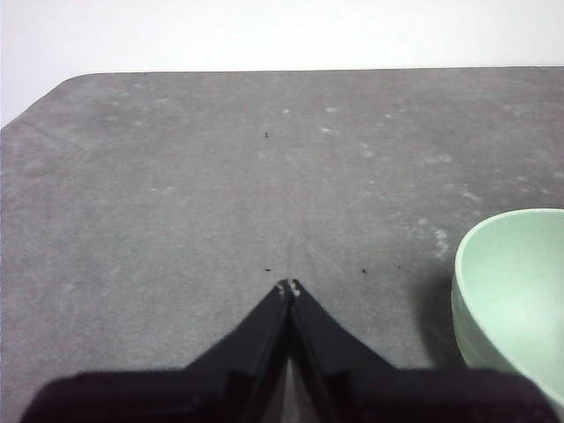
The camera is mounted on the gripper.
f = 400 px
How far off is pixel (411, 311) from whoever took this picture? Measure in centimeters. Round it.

28 centimeters

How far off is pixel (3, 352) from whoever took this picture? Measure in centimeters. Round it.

25 centimeters

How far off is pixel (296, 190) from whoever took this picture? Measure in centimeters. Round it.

41 centimeters

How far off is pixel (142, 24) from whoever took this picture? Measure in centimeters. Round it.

68 centimeters

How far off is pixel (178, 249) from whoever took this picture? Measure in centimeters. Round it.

33 centimeters

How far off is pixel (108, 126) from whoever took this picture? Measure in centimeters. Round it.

54 centimeters

